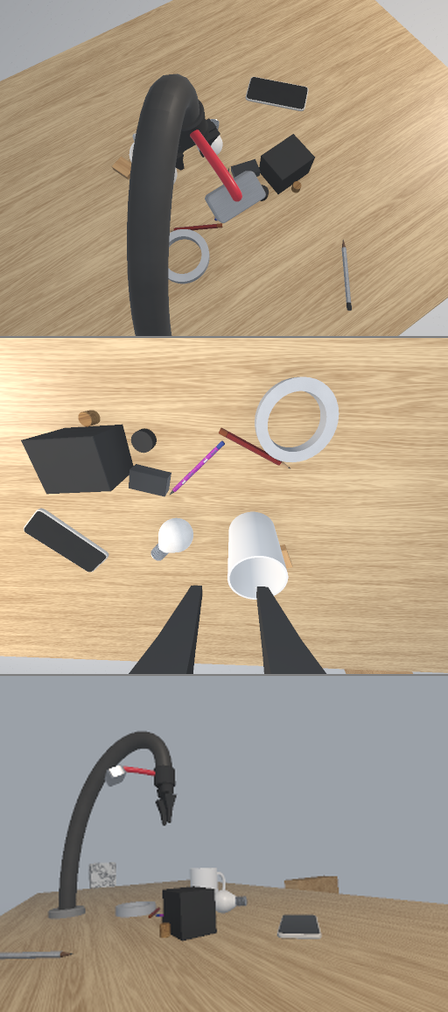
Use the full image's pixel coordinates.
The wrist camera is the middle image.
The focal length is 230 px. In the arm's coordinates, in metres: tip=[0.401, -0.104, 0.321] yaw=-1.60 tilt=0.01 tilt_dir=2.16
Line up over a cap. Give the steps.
Cap: pixel (144, 440)
Going straight down, the gripper lands at: (231, 467)
Gap right in the picture: about -0.124 m
Gap up in the picture: about 0.044 m
Picture right, in the arm's axes = (cos(yaw), sin(yaw)) = (cos(-1.60), sin(-1.60)) = (-0.029, -1.000)
Picture up, in the arm's axes = (-sin(yaw), cos(yaw)) = (1.000, -0.029)
Move = gap right * picture right + gap up * picture up = -0.124 * (-0.029, -1.000) + 0.044 * (1.000, -0.029) = (0.048, 0.123) m
Target = tip + move = (0.401, -0.104) + (0.048, 0.123) = (0.449, 0.019) m
Distance to move = sqrt(0.048^2 + 0.123^2) = 0.132 m
Lined up already (within 0.02 m)? 0.132 >= 0.02, so no
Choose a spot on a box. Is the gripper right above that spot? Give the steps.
Box: pixel (80, 459)
Going straight down, the gripper lands at: (231, 467)
Gap right in the picture: about -0.181 m
Gap up in the picture: about 0.037 m
Picture right, in the arm's axes = (cos(yaw), sin(yaw)) = (cos(-1.60), sin(-1.60)) = (-0.029, -1.000)
Picture up, in the arm's axes = (-sin(yaw), cos(yaw)) = (1.000, -0.029)
Move = gap right * picture right + gap up * picture up = -0.181 * (-0.029, -1.000) + 0.037 * (1.000, -0.029) = (0.042, 0.180) m
Target = tip + move = (0.401, -0.104) + (0.042, 0.180) = (0.443, 0.076) m
Distance to move = sqrt(0.042^2 + 0.180^2) = 0.185 m
Lined up (within 0.02 m)? 0.185 >= 0.02, so no
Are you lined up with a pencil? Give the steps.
Pencil: pixel (251, 447)
Going straight down, the gripper lands at: (231, 467)
Gap right in the picture: about 0.029 m
Gap up in the picture: about 0.033 m
Picture right, in the arm's axes = (cos(yaw), sin(yaw)) = (cos(-1.60), sin(-1.60)) = (-0.029, -1.000)
Picture up, in the arm's axes = (-sin(yaw), cos(yaw)) = (1.000, -0.029)
Move = gap right * picture right + gap up * picture up = 0.029 * (-0.029, -1.000) + 0.033 * (1.000, -0.029) = (0.032, -0.030) m
Target = tip + move = (0.401, -0.104) + (0.032, -0.030) = (0.433, -0.134) m
Distance to move = sqrt(0.032^2 + (-0.030)^2) = 0.044 m
Lined up (within 0.02 m)? 0.044 >= 0.02, so no
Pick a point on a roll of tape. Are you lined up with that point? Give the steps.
Roll of tape: pixel (323, 427)
Going straight down, the gripper lands at: (231, 467)
Gap right in the picture: about 0.122 m
Gap up in the picture: about 0.064 m
Picture right, in the arm's axes = (cos(yaw), sin(yaw)) = (cos(-1.60), sin(-1.60)) = (-0.029, -1.000)
Picture up, in the arm's axes = (-sin(yaw), cos(yaw)) = (1.000, -0.029)
Move = gap right * picture right + gap up * picture up = 0.122 * (-0.029, -1.000) + 0.064 * (1.000, -0.029) = (0.060, -0.124) m
Target = tip + move = (0.401, -0.104) + (0.060, -0.124) = (0.461, -0.228) m
Distance to move = sqrt(0.060^2 + (-0.124)^2) = 0.138 m
Lined up (within 0.02 m)? 0.138 >= 0.02, so no
